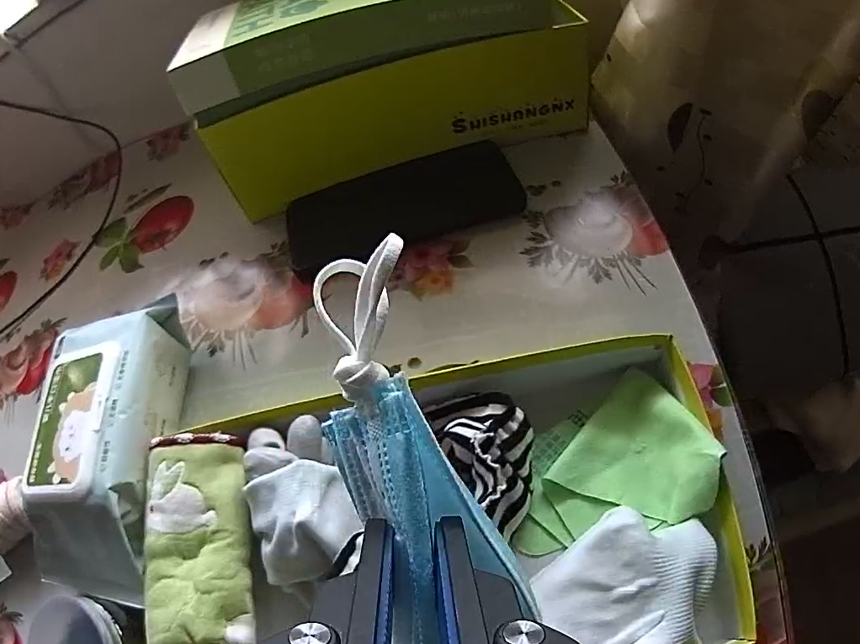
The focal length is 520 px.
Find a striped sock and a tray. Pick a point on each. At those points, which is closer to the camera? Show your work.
Striped sock: pixel (493, 451), depth: about 21.6 cm
Tray: pixel (725, 538), depth: about 19.3 cm
Depths: 19.3 < 21.6
Closer to the camera: tray
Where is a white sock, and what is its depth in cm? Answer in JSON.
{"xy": [628, 578], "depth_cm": 18.6}
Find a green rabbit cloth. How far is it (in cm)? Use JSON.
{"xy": [194, 544], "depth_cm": 23.1}
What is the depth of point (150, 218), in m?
0.414
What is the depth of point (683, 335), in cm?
25.7
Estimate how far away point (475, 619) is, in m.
0.084
